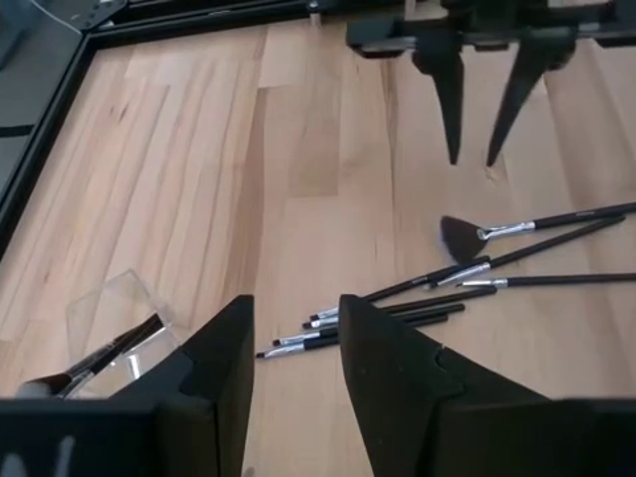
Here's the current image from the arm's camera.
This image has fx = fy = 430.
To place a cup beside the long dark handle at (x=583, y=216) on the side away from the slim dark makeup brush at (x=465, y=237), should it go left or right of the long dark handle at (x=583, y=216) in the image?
right
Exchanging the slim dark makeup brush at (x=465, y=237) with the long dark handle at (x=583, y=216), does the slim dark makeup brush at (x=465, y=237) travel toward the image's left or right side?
right
